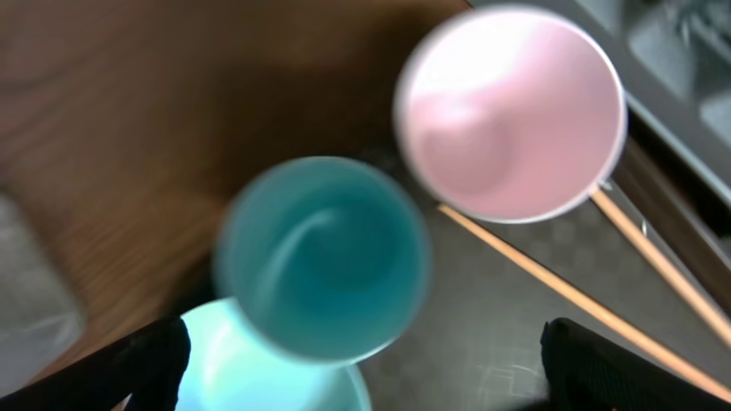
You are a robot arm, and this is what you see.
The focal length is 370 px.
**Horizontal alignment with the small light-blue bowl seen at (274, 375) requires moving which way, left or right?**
left

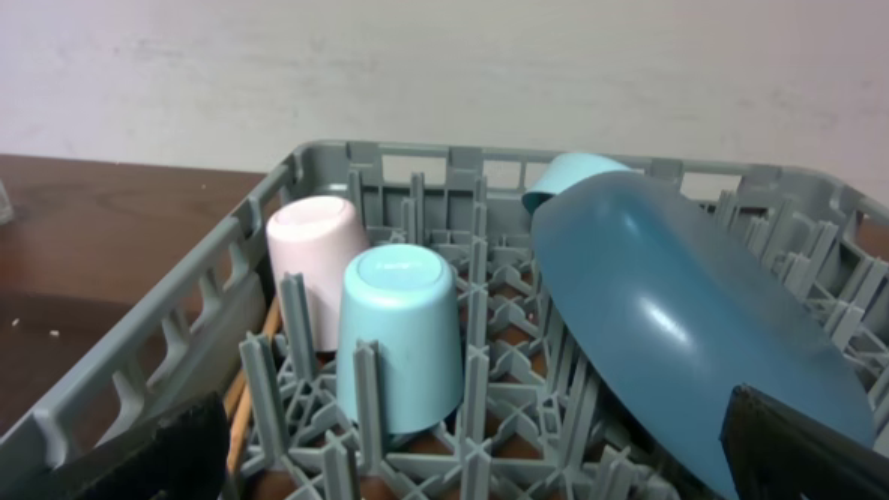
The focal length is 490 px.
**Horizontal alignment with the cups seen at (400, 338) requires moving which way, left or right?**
left

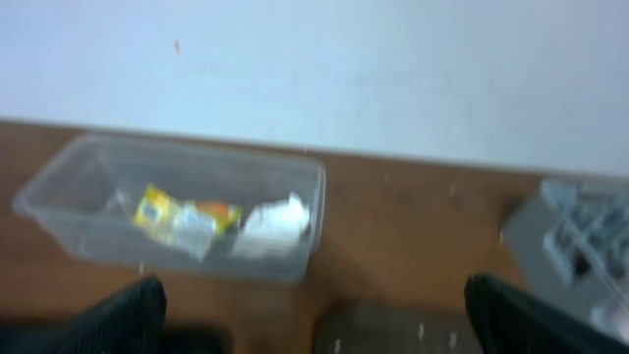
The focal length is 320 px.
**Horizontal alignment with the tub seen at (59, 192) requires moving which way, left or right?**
left

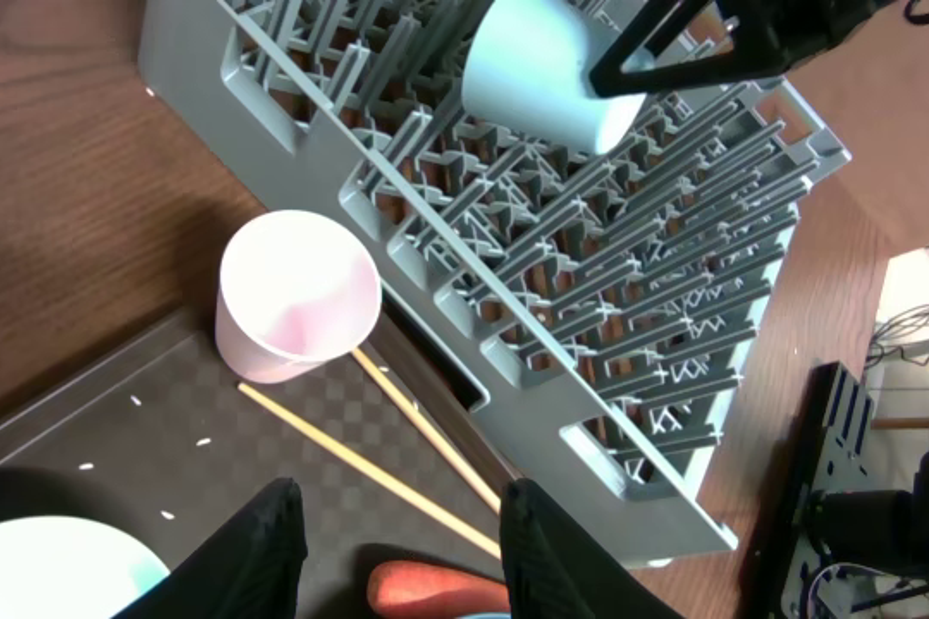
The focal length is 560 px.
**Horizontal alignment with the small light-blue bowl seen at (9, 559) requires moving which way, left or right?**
left

